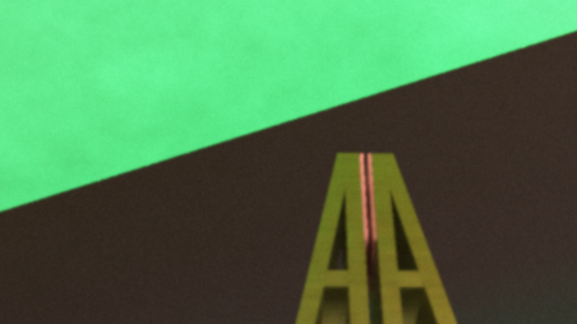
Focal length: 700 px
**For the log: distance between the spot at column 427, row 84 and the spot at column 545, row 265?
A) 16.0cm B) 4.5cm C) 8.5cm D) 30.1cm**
D) 30.1cm

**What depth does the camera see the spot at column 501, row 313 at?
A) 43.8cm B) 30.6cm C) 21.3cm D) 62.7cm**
D) 62.7cm

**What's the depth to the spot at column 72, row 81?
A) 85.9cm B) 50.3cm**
B) 50.3cm

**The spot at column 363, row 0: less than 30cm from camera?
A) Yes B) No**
B) No

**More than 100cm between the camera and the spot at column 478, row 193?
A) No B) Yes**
A) No

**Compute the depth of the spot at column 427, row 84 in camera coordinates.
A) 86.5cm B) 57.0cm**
A) 86.5cm

